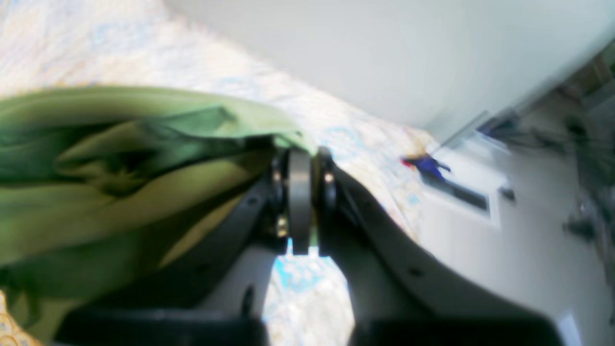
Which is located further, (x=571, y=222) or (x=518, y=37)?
(x=571, y=222)

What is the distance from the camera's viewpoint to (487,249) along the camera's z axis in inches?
21.58

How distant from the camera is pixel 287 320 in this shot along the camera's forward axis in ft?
1.248

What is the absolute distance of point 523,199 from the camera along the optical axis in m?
0.647

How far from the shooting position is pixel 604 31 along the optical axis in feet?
1.209

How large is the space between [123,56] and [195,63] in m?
0.120

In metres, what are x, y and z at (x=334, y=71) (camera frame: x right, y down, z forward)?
(0.060, -0.225, 0.581)

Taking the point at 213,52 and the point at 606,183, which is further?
the point at 606,183

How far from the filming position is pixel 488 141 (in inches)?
26.46

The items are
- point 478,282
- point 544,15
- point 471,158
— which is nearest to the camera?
point 544,15

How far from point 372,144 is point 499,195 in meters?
0.345

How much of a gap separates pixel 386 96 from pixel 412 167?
6.70 inches

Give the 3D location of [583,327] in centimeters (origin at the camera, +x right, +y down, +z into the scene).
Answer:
(57.5, 32.1, 53.5)

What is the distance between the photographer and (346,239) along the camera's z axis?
83 mm

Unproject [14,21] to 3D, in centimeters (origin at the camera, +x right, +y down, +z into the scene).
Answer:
(-49.6, -25.8, 43.2)

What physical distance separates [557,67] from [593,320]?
54.6 centimetres

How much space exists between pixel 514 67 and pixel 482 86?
2.22 inches

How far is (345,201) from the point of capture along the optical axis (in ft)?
0.282

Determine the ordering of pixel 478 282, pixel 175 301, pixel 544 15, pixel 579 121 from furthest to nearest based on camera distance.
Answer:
pixel 579 121, pixel 478 282, pixel 544 15, pixel 175 301

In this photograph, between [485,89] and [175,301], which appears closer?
[175,301]

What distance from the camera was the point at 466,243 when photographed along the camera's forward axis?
537mm

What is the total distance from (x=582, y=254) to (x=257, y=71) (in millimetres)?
879

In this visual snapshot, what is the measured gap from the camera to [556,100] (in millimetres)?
922
